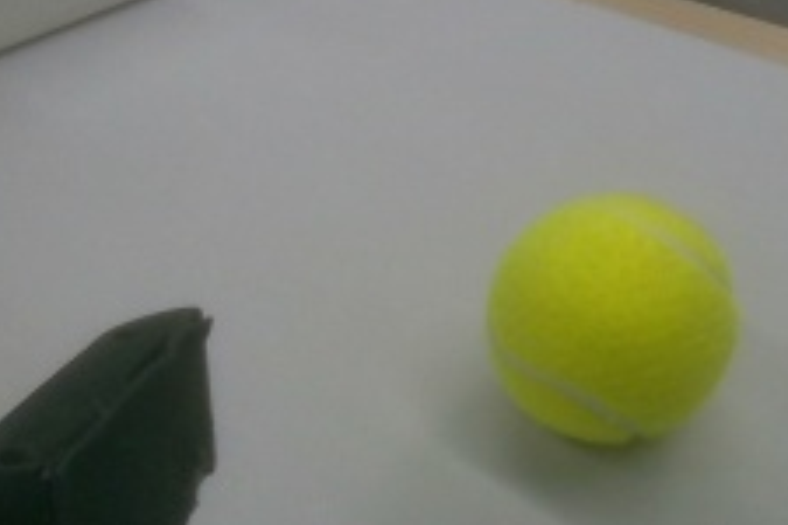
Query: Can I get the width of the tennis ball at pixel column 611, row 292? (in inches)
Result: 2.5
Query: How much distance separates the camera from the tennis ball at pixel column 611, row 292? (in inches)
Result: 7.2
